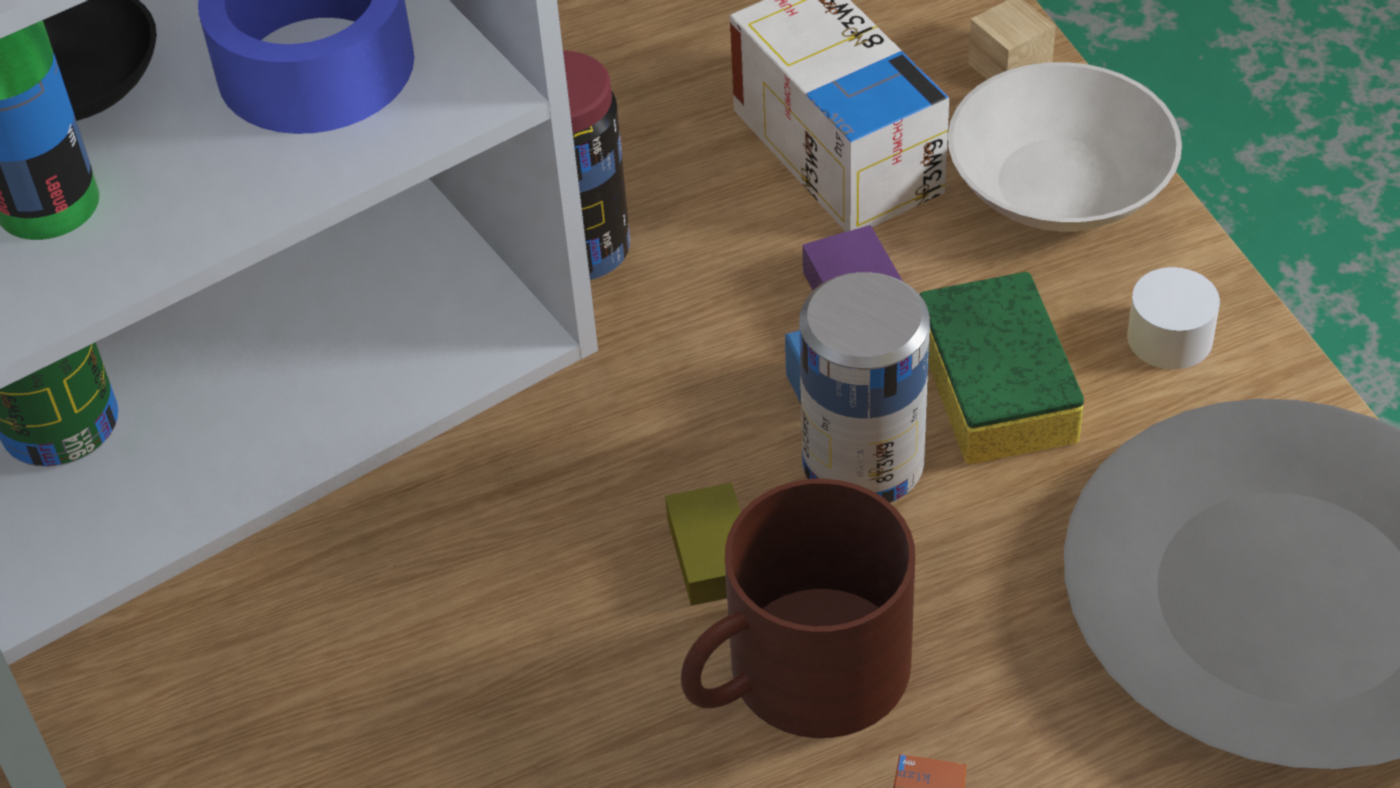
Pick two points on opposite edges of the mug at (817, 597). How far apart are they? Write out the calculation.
Actual size ≈ 12.8 cm
Edge pixels: (779, 729), (850, 483)
Size in the image = √((850 - 779)² + (729 - 483)²) = 256 px
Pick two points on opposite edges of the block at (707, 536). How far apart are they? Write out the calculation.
Actual size ≈ 6.3 cm
Edge pixels: (698, 489), (721, 599)
Size in the image = √((721 - 698)² + (599 - 489)²) = 112 px
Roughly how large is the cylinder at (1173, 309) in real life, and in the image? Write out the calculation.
Actual size ≈ 5.7 cm
Edge pixels: (1166, 368), (1179, 268)
Size in the image = √((1179 - 1166)² + (368 - 268)²) = 101 px
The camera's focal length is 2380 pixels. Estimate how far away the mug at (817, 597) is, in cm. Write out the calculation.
Depth = focal length · actual size / size in the image = 2380 · 12.8 / 256 = 119.0 cm
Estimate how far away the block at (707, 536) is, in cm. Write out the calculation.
Depth = focal length · actual size / size in the image = 2380 · 6.3 / 112 = 133.9 cm
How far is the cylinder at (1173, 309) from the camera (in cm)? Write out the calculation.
Depth = focal length · actual size / size in the image = 2380 · 5.7 / 101 = 134.3 cm
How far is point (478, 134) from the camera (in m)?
1.197
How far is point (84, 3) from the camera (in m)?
1.248
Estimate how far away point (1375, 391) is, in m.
2.484
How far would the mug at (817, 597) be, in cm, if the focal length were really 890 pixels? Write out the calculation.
Depth = focal length · actual size / size in the image = 890 · 12.8 / 256 = 44.5 cm
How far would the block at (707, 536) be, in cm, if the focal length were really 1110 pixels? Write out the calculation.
Depth = focal length · actual size / size in the image = 1110 · 6.3 / 112 = 62.4 cm
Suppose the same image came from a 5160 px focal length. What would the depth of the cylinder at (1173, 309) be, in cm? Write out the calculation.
Depth = focal length · actual size / size in the image = 5160 · 5.7 / 101 = 291.2 cm
